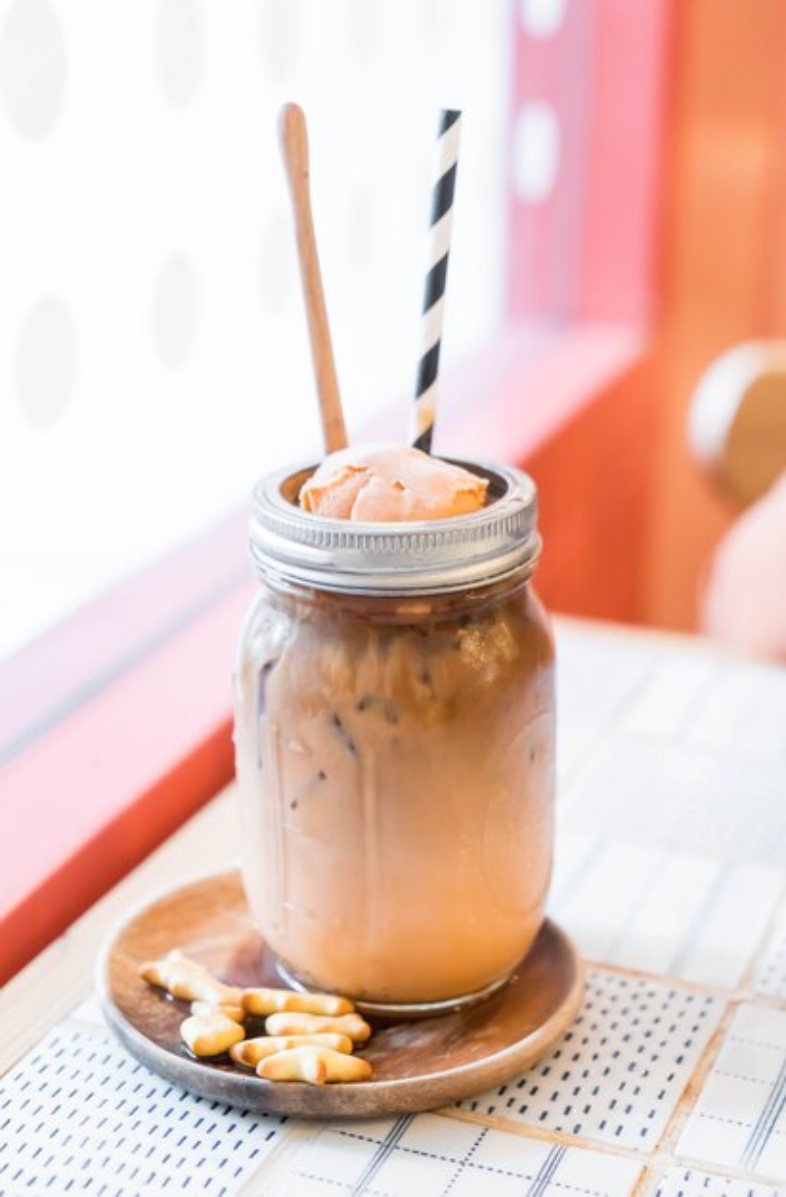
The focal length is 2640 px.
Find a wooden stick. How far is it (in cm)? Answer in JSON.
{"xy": [310, 276], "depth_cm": 68.6}
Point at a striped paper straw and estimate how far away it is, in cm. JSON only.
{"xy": [435, 278], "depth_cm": 68.0}
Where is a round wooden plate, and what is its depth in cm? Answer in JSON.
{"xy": [389, 1050], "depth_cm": 67.9}
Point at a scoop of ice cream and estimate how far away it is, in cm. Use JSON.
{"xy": [391, 486], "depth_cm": 66.4}
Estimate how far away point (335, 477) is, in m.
0.671
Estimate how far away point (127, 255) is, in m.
0.912
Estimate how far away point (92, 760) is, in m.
0.832
